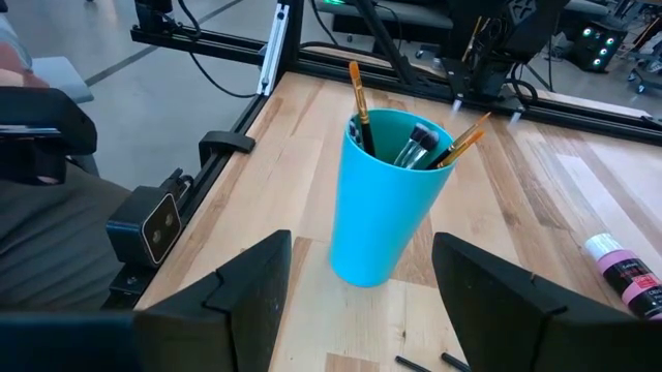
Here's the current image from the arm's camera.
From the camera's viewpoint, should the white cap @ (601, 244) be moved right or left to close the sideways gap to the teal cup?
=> Left.
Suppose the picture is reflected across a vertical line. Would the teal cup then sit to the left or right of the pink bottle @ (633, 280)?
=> Right.
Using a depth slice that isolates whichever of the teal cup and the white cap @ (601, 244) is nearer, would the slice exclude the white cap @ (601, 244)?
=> Yes.
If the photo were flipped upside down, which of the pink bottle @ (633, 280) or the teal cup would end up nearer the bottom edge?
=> The teal cup.
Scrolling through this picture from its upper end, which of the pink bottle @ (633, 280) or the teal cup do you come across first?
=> The teal cup.
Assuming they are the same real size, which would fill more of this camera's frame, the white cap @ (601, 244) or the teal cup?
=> The teal cup.
